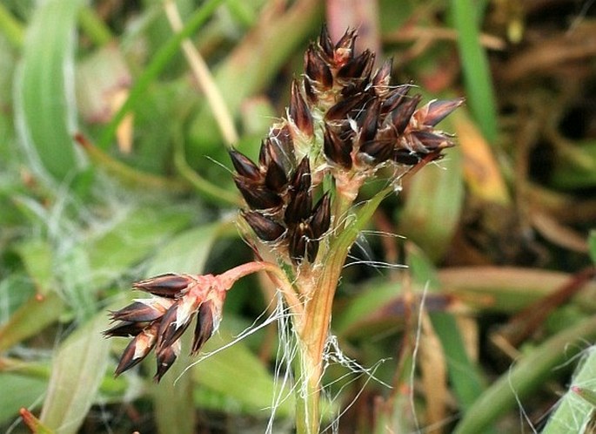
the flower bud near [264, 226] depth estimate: 8.3 centimeters
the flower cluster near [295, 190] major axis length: 2.7 centimeters
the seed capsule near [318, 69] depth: 8.6 centimeters
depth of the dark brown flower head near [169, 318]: 7.6 centimeters
